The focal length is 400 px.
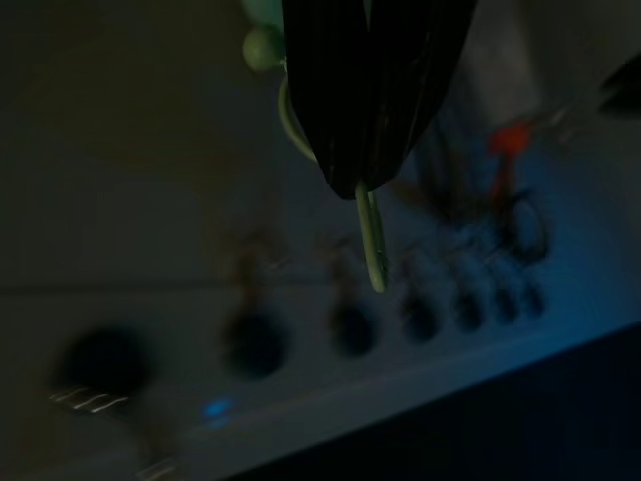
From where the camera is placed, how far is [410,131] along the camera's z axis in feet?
0.262

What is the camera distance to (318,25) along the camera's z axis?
2.47 inches

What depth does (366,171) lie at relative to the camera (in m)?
0.090

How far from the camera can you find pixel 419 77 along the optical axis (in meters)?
0.070
